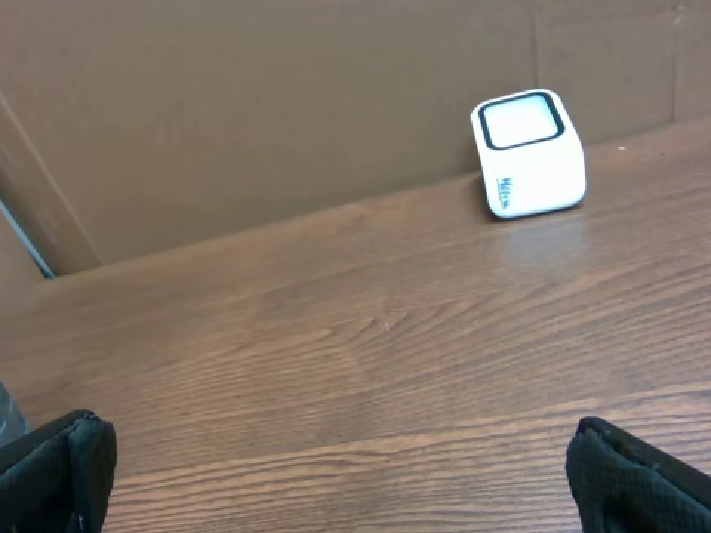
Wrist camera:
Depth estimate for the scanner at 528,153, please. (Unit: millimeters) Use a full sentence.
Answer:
The depth of the scanner at 528,153 is 445mm.
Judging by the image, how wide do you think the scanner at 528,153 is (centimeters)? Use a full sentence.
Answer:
To fit around the scanner at 528,153, the fingers should spread 9.1cm.
